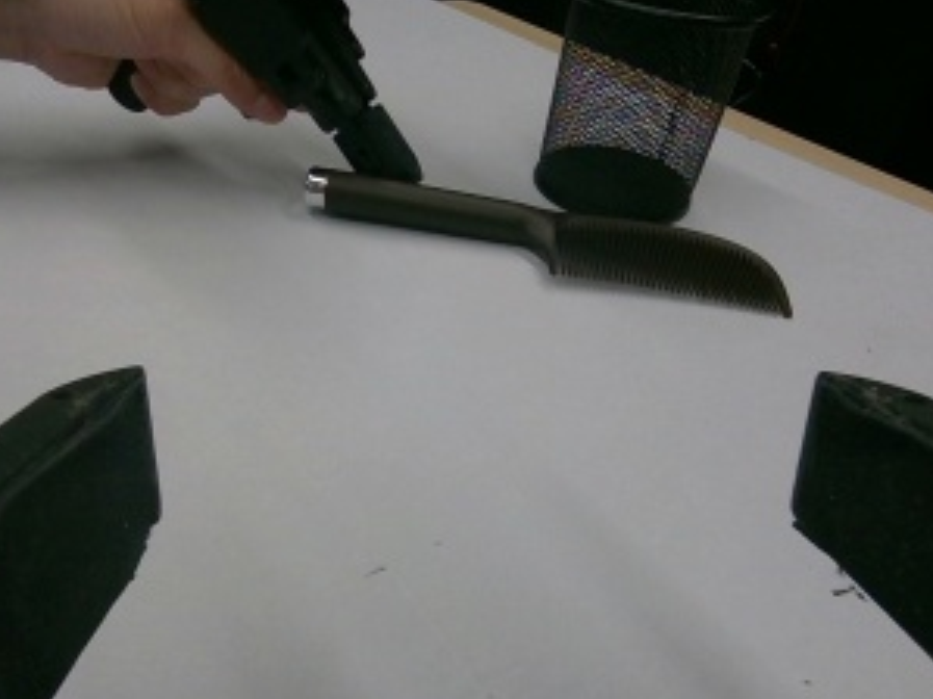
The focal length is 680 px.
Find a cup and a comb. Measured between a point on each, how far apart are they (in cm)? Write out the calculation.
Cup: at (659, 32), depth ≈ 27.5 cm
Comb: at (672, 260), depth ≈ 29.9 cm
Difference across the image ≈ 9.1 cm
Depth difference = 29.9 − 27.5 = 2.4 cm
Straight-line distance = √(difference across the image² + depth difference²) = √(9.1² + 2.4²) = 9.4 cm
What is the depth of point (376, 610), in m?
0.173
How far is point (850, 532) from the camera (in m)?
0.083
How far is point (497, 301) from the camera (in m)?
0.280
